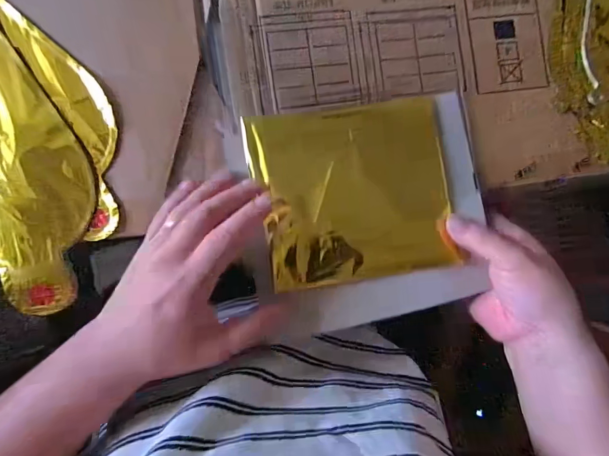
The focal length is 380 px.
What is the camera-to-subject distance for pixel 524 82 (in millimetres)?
319

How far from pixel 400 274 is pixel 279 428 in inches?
5.73

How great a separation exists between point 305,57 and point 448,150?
0.452 ft

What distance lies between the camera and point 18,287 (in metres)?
0.260

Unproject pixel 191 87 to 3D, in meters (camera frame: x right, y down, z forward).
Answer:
(-0.087, -0.108, 0.289)

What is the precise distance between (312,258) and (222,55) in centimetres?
17.4

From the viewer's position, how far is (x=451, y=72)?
0.312 meters

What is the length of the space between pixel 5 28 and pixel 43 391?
0.257 meters

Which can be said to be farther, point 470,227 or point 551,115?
point 551,115

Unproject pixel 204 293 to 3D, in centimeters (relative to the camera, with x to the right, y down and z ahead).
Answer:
(-6.3, 4.1, 23.6)

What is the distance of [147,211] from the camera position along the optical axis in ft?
0.919

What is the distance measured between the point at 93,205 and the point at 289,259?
150 millimetres

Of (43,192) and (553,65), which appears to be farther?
(553,65)

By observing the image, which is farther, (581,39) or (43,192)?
(581,39)

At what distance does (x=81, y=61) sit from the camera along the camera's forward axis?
278mm

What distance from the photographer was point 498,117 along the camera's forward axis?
31.3 cm

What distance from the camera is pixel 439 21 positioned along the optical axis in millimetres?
310

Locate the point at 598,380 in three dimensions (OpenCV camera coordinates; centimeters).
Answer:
(20.0, 10.4, 25.5)

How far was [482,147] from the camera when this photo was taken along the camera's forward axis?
0.311 m

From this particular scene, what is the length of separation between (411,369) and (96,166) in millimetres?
327

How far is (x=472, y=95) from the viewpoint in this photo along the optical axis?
31.1 cm
